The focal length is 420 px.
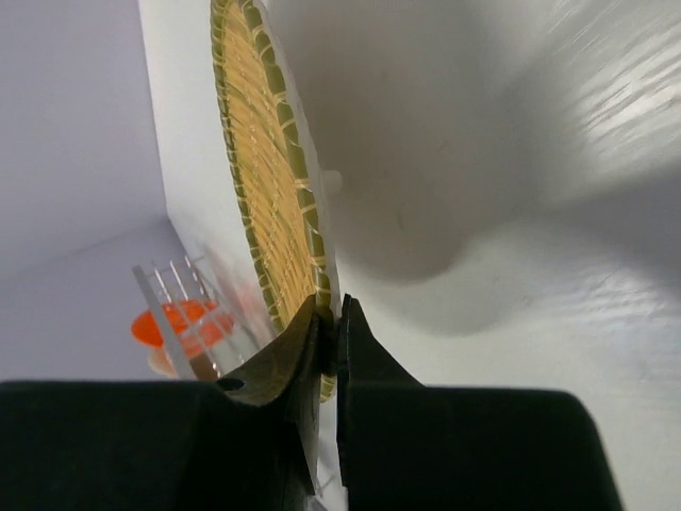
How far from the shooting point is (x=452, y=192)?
0.484 ft

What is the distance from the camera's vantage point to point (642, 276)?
0.103 metres

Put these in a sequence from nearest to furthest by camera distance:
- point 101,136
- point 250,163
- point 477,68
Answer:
point 477,68
point 250,163
point 101,136

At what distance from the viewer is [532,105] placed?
0.109 meters

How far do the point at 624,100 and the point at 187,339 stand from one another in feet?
1.679

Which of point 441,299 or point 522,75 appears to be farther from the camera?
point 441,299

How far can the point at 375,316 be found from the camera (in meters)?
0.245

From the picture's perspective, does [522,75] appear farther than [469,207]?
No

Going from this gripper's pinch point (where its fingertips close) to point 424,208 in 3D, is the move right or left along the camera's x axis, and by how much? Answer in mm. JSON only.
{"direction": "right", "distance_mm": 35}

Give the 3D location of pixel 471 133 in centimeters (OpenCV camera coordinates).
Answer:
(3.8, -3.7, 12.9)

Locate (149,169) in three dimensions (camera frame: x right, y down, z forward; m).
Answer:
(-0.348, -0.145, 0.724)

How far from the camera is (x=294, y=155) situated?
0.117m

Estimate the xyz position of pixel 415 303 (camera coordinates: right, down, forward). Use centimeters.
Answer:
(3.2, 2.4, 20.1)

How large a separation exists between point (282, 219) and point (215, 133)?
183mm

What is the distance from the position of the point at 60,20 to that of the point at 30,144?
0.201 m

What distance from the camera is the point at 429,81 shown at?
135 mm

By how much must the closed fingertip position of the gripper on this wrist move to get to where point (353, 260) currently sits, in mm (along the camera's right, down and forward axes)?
(8, -15, 88)

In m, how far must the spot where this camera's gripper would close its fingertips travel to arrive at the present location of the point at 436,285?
0.052

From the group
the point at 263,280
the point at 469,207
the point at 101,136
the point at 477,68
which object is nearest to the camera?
the point at 477,68

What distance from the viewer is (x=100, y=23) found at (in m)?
0.408

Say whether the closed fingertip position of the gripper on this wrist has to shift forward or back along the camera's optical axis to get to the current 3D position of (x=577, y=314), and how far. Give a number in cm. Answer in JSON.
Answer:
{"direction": "back", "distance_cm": 2.5}

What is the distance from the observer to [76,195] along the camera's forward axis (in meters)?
0.682

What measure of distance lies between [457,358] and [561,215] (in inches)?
3.75

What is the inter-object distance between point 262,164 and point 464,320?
0.132m

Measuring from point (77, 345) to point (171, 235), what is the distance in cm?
30.5

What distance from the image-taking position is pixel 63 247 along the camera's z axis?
84.7 cm

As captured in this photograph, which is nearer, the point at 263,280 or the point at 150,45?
the point at 263,280
